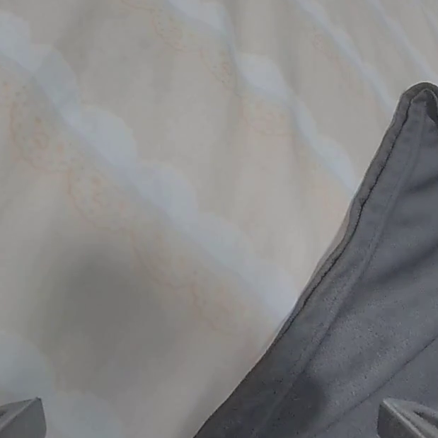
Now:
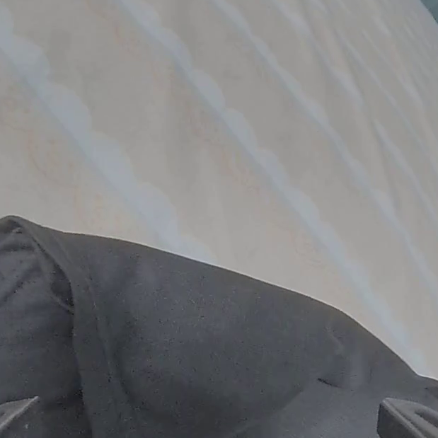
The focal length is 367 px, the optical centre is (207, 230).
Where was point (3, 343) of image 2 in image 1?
[431, 143]
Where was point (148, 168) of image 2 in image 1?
[436, 67]
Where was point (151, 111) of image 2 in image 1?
[425, 36]
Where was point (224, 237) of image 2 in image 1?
out of view
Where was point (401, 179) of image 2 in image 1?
out of view
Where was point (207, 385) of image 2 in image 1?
out of view
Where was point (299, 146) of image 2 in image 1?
out of view
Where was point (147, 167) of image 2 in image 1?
[436, 66]
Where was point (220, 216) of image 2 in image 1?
out of view
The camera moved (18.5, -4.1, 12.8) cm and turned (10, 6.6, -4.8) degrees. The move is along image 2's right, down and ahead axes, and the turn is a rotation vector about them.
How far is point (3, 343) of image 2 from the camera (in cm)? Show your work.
In image 1: (431, 143)
Lens distortion: too large to triangulate
Depth ≈ 10.4 cm
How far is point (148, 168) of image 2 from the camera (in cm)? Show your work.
In image 1: (436, 67)
Lens distortion: too large to triangulate
Depth ≈ 15.8 cm
